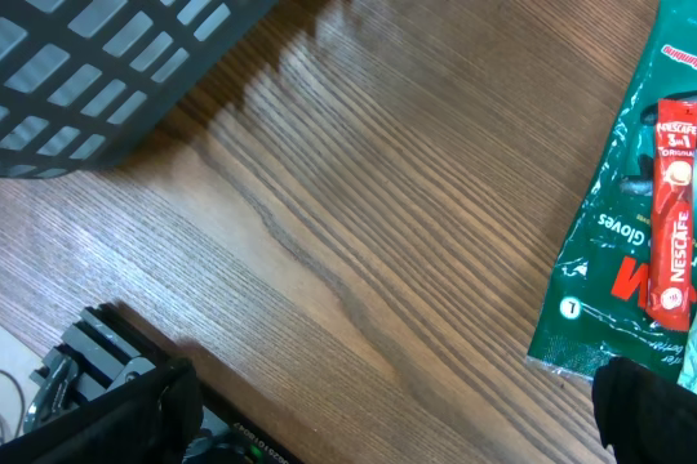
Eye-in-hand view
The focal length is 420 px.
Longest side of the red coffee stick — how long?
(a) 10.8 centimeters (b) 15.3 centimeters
(b)
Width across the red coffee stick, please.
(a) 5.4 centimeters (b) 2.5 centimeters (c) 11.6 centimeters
(b)
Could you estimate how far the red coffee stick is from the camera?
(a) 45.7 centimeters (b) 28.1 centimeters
(b)
